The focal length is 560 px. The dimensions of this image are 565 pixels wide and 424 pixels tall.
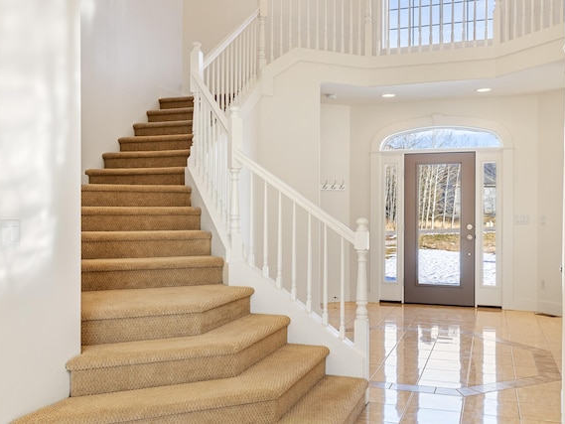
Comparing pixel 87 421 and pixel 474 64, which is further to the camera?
pixel 474 64

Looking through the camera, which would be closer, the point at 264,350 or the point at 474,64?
the point at 264,350

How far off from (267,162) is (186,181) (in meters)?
1.86

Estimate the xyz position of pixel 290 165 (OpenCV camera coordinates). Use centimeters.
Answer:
(9, -55, 658)

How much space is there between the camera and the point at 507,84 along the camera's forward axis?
6726 mm

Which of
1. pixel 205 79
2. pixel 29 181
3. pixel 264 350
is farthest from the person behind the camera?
pixel 205 79

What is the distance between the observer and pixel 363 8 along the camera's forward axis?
7543 millimetres

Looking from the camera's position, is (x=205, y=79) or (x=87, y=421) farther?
(x=205, y=79)

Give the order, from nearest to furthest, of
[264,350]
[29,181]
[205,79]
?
[29,181]
[264,350]
[205,79]

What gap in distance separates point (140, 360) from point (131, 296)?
2.10ft

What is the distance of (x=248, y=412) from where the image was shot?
2849 mm

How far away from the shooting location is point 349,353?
376 centimetres

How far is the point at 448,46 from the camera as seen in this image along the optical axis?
7495 millimetres

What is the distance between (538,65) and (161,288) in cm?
452

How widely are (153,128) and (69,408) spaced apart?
3912 mm

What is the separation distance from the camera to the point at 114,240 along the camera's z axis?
392 centimetres

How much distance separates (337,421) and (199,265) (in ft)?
4.85

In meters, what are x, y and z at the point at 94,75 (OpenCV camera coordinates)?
(-1.83, -1.33, 5.46)

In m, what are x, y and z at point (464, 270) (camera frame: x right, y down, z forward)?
(2.45, 0.79, 7.64)

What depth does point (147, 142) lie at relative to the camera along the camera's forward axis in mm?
5696

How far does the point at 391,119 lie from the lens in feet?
25.9

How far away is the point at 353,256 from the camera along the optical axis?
26.4ft

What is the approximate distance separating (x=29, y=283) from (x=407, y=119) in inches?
247
